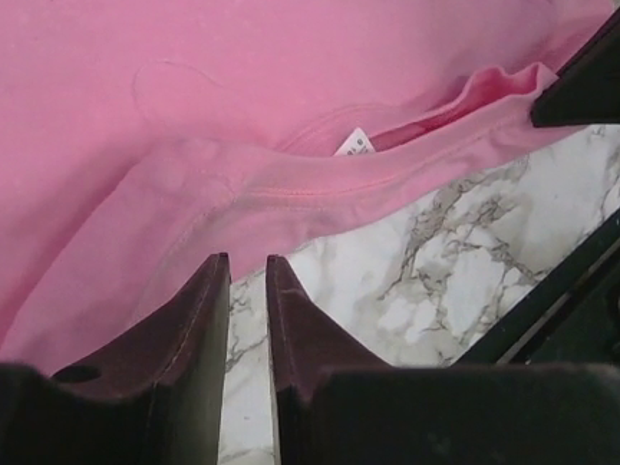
point 161,247/point 244,401 closer to camera - point 161,247
point 282,307/point 65,254 closer to camera - point 282,307
point 467,2/point 612,128 closer to camera - point 467,2
range to point 557,46 - 37cm
measured distance point 612,128 to point 282,307 - 41cm
